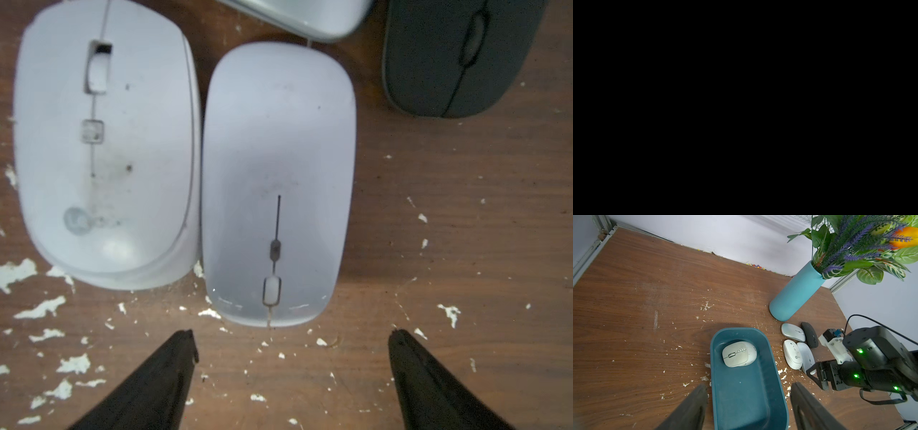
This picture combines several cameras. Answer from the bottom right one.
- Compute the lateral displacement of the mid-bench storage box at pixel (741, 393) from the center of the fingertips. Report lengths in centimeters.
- left by 1.5 centimeters
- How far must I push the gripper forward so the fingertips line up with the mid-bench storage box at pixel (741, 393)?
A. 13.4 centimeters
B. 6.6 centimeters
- A
